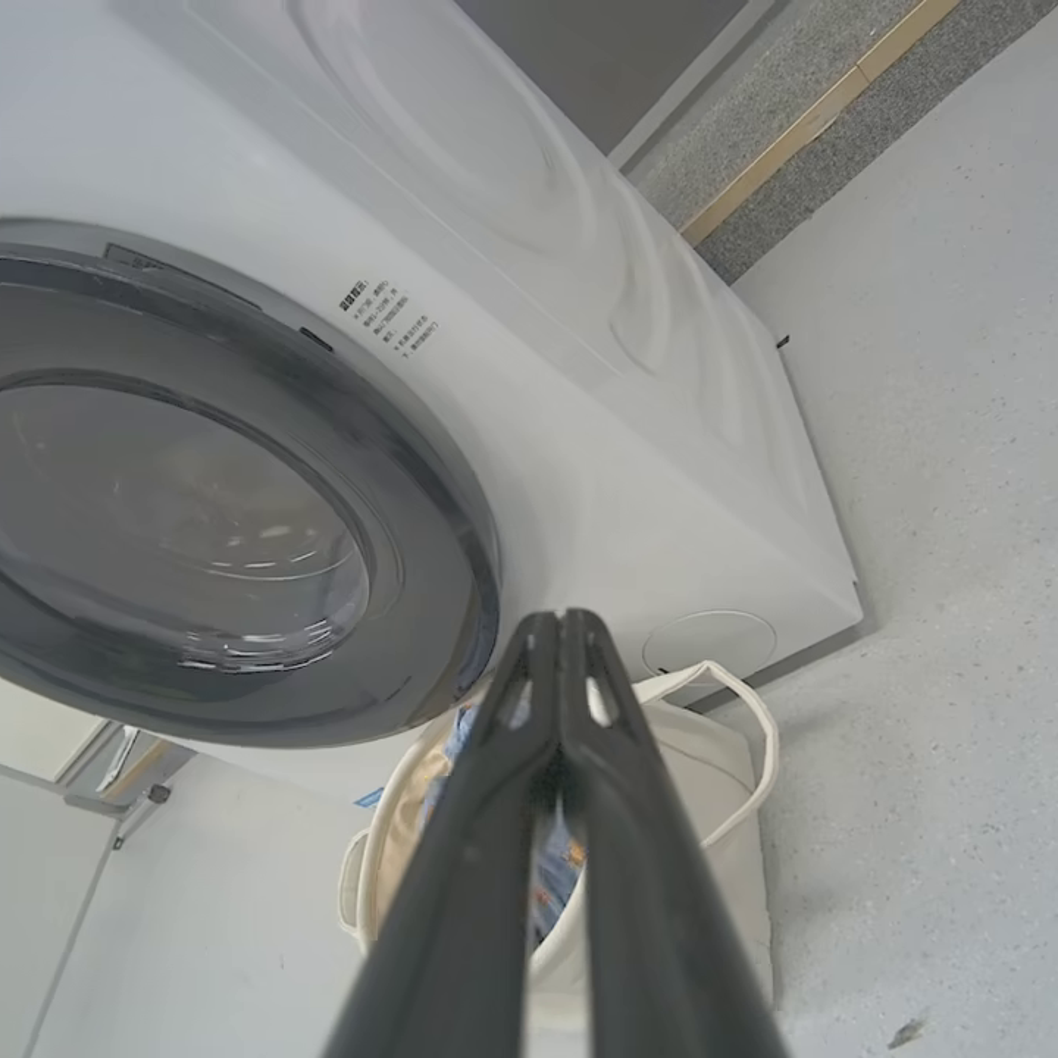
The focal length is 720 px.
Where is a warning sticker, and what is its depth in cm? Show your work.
Position in the image: (379, 306)
Edges: (354, 285), (423, 342)
Size in pixels = √((423 − 354)² + (342 − 285)²) = 89 px
True size ≈ 4.6 cm
Depth = focal length × true size ÷ size in pixels = 720 × 4.6 ÷ 89 = 37.2 cm
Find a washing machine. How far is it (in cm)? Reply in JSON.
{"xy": [243, 379], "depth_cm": 38.2}
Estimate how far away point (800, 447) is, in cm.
69.3
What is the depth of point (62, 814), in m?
2.08
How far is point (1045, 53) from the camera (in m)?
0.79
